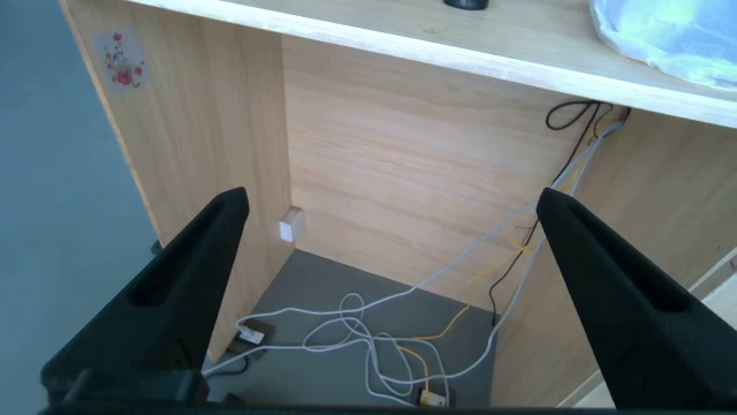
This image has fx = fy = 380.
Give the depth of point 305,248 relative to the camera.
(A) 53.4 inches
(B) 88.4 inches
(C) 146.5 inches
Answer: (A)
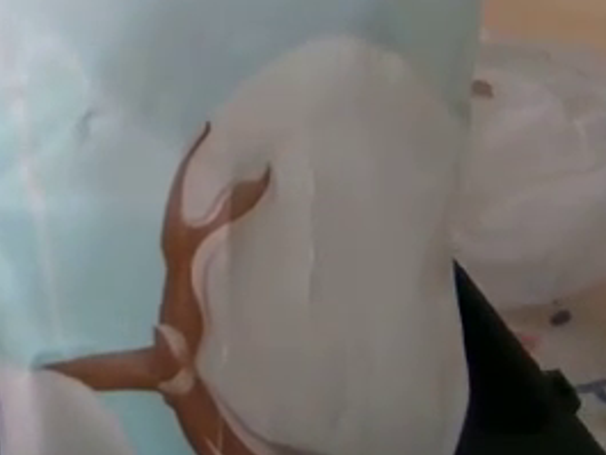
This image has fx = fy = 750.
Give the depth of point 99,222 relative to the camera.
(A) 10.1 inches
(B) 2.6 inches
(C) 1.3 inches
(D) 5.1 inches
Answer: (B)
